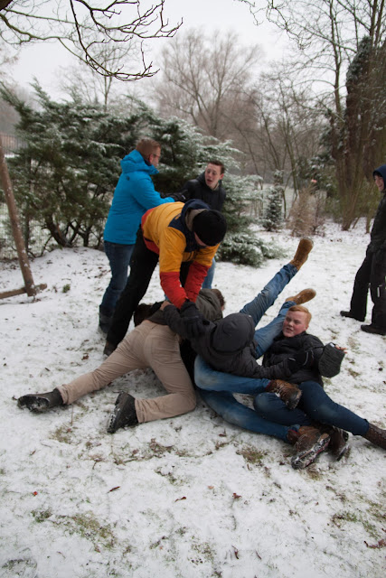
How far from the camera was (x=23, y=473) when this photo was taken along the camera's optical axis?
79.7 inches

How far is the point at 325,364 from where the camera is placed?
8.12 feet

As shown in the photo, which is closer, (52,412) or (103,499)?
(103,499)

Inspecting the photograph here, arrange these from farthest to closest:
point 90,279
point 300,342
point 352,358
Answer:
1. point 90,279
2. point 352,358
3. point 300,342

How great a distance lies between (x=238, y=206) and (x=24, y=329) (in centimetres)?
481

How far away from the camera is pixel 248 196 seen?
6.93m

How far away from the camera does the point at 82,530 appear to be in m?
1.73

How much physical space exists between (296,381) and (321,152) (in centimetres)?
2054

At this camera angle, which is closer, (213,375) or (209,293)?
(213,375)

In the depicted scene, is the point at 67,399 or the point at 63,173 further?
the point at 63,173

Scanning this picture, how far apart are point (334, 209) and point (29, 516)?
12.5 m

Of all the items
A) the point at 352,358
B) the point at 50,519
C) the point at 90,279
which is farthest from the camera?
the point at 90,279

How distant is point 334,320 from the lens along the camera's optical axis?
14.6ft

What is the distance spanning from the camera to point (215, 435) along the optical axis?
98.8 inches

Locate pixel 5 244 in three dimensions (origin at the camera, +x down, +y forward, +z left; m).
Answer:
(-0.91, 7.05, 3.80)

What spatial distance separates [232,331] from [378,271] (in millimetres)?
2500

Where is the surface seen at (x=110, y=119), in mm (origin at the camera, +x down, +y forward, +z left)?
(-3574, 7316, 1734)

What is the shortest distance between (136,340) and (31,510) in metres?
1.24

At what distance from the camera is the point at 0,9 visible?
5.95 feet

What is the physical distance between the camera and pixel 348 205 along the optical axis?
36.2ft

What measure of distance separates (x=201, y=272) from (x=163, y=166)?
452 cm

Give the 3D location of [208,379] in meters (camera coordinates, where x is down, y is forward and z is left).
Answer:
(0.67, 2.54, -0.11)

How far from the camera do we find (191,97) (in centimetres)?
2486
